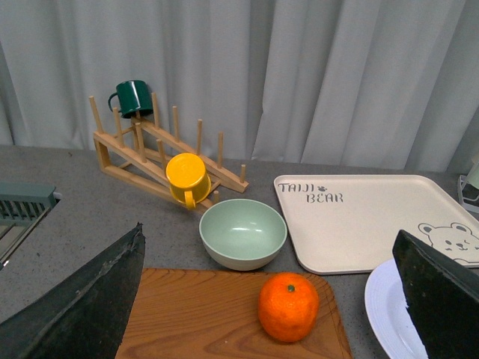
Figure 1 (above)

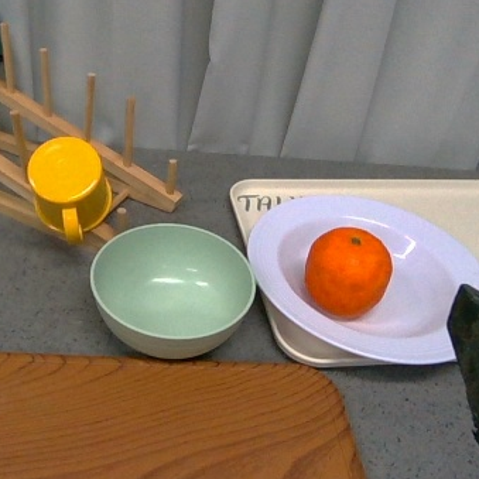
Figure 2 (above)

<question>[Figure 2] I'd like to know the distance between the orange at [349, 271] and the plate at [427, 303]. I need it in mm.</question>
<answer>119 millimetres.</answer>
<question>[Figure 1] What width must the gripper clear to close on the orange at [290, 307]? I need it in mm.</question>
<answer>68 millimetres.</answer>
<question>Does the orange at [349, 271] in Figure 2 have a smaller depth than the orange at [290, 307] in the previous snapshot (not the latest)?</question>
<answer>Nope.</answer>
